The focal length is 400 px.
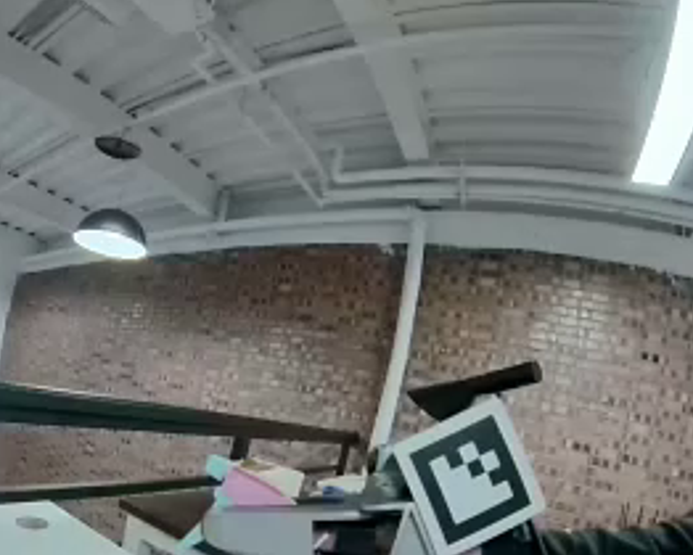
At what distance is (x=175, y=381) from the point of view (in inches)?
125.92

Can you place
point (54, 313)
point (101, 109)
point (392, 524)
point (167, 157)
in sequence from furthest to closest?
point (54, 313) > point (167, 157) > point (101, 109) > point (392, 524)

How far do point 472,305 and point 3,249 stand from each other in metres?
5.06

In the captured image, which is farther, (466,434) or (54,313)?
(54,313)

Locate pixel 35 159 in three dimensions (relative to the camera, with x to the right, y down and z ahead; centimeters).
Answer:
(-253.6, -128.6, 298.4)

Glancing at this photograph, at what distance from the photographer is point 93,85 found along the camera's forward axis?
2.39m

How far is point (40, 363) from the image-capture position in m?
3.60

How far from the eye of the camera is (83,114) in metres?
2.32

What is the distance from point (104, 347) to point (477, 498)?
411.0 cm

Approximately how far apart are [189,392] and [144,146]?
201.8 cm

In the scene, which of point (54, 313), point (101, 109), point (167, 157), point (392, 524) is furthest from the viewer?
point (54, 313)

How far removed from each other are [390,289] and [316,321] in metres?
0.60

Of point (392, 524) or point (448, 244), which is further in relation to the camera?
point (448, 244)

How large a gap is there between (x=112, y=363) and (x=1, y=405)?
11.082 ft

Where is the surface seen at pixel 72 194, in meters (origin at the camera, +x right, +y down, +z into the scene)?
(-2.668, -1.080, 3.682)

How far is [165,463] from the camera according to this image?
9.227ft

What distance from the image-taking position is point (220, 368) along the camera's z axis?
3183 millimetres

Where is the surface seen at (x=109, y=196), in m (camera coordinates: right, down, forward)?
(-2.273, -0.982, 3.781)

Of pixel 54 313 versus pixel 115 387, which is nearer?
pixel 115 387

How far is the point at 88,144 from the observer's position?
266.4 cm

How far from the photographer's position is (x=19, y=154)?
2869mm

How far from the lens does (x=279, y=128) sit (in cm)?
289.0

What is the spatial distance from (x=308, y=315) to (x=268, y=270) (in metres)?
0.55
